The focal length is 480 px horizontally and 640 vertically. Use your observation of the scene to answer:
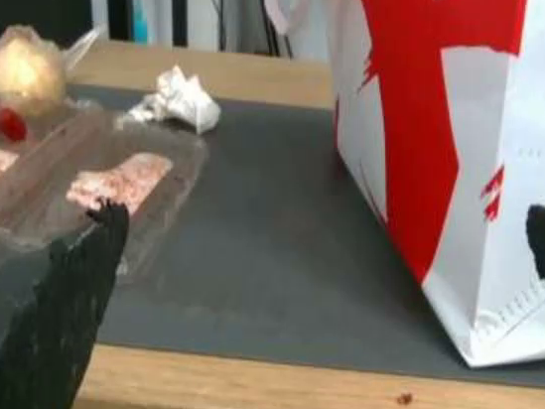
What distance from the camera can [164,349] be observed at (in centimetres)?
29.4

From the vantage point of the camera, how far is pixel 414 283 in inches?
14.14

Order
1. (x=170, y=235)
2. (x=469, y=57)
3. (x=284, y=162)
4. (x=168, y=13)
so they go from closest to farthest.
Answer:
1. (x=469, y=57)
2. (x=170, y=235)
3. (x=284, y=162)
4. (x=168, y=13)

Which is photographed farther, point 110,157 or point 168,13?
point 168,13

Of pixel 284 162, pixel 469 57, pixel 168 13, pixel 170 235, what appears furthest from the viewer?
pixel 168 13

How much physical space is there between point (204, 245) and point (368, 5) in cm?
17.9

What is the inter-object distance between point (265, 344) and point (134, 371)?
0.079 metres

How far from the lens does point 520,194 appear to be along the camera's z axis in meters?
0.265

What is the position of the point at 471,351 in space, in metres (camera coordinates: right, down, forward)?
(0.124, 0.069, 0.293)

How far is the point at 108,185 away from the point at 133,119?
5.10 inches

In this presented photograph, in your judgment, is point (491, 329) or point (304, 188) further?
point (304, 188)

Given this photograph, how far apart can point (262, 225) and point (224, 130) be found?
0.564 ft

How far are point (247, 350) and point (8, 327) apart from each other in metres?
0.221

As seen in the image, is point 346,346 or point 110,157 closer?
point 346,346

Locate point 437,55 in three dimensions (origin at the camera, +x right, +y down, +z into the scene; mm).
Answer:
(94, -64, 271)

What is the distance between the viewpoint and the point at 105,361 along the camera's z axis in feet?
0.936

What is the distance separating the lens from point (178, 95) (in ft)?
1.732

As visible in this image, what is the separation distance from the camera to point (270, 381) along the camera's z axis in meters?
0.284

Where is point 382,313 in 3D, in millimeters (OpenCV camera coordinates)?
(77, 57, 332)

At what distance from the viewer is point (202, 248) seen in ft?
1.225

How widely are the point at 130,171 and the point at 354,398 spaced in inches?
9.84

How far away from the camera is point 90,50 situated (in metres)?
0.787

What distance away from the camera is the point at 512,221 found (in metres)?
0.270
